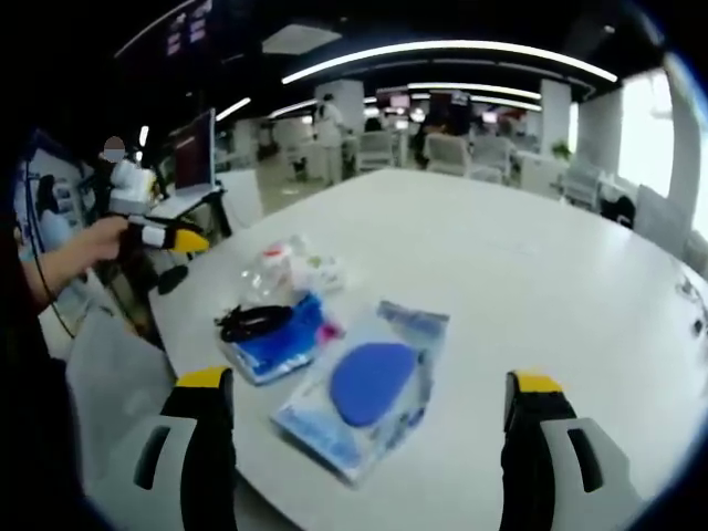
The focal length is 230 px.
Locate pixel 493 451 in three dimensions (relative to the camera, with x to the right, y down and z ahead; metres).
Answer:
(0.126, 0.180, 0.152)

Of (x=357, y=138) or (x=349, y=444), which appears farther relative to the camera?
(x=357, y=138)

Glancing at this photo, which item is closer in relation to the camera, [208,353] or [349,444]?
[349,444]

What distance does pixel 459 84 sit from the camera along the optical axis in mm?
3599

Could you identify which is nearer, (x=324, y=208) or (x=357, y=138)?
(x=324, y=208)

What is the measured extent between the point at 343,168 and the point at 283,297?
11.657 feet

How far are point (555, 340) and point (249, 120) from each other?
5.854 metres

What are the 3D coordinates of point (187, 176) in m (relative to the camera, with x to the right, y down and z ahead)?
(-0.598, -0.313, 0.570)

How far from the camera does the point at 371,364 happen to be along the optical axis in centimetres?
24.8

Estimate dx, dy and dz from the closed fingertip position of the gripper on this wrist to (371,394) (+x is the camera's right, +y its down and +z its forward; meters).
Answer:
(-0.006, 0.073, 0.090)

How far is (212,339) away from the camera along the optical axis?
0.297m

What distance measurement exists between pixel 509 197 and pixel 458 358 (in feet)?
2.444

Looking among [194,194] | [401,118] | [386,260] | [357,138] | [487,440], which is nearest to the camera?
[487,440]

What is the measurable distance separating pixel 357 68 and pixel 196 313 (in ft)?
18.349

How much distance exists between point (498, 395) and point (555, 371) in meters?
0.097

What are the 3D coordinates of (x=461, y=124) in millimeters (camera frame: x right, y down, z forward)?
(1139, -1727, 2228)

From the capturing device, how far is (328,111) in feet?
9.453

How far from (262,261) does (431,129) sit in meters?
2.358

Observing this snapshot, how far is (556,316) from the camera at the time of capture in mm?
276

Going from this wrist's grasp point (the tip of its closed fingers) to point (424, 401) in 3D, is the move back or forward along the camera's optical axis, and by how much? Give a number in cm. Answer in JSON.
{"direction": "forward", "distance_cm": 8.1}

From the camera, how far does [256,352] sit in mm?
259

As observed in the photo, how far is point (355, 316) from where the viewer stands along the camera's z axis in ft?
1.070

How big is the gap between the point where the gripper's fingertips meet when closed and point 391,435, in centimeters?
11.6

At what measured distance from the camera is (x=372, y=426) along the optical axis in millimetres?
190

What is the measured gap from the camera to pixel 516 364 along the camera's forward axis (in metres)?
0.230

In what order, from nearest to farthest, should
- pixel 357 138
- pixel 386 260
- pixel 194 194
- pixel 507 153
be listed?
pixel 386 260 < pixel 194 194 < pixel 507 153 < pixel 357 138

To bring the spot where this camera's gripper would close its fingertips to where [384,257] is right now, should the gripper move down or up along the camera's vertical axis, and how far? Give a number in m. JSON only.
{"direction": "up", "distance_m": 0.079}
